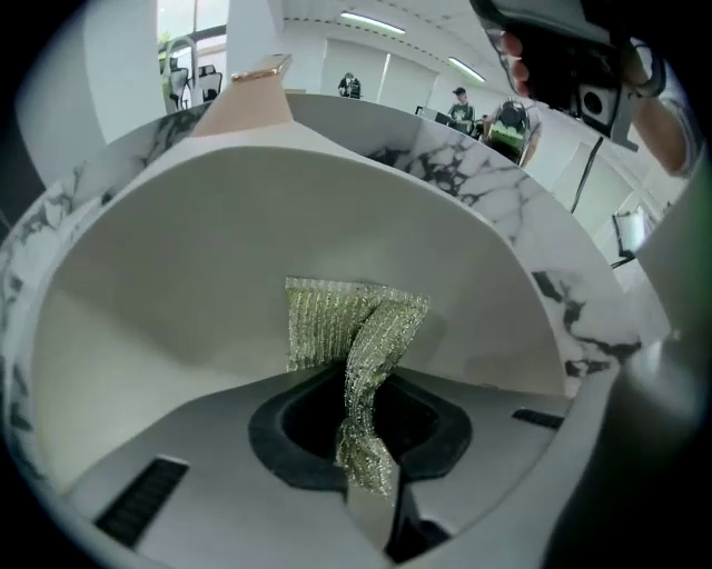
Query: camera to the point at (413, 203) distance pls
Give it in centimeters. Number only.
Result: 6.1
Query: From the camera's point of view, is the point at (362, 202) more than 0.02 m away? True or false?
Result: true
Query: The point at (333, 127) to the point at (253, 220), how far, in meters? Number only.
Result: 0.120
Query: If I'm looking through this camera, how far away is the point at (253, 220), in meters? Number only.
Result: 0.062
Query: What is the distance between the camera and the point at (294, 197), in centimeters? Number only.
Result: 6.0
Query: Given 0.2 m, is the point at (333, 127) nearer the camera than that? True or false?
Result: true
